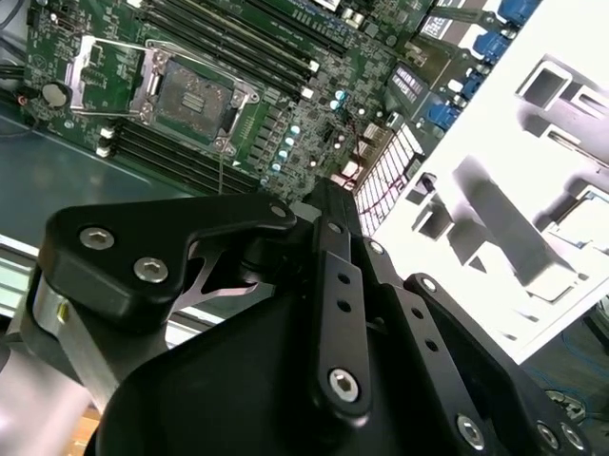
Please report the distance between the lens and the surface at (381, 227).
(1) 22 centimeters (2) 33 centimeters
(1)
Please report the distance between the lens and the surface at (550, 370).
(1) 176 centimeters (2) 340 centimeters (3) 655 centimeters (4) 1262 centimeters
(1)
Please report the distance between the lens and the surface at (108, 94).
(1) 158 centimeters (2) 73 centimeters (3) 33 centimeters
(3)
Please report the distance between the lens and the surface at (507, 298).
(1) 81 centimeters (2) 47 centimeters (3) 27 centimeters (4) 139 centimeters
(2)
Please report the distance between the lens and the surface at (231, 428).
(1) 12 centimeters (2) 6 centimeters
(2)
Please report the distance between the lens and the surface at (361, 386).
(1) 7 centimeters (2) 13 centimeters (3) 25 centimeters
(1)
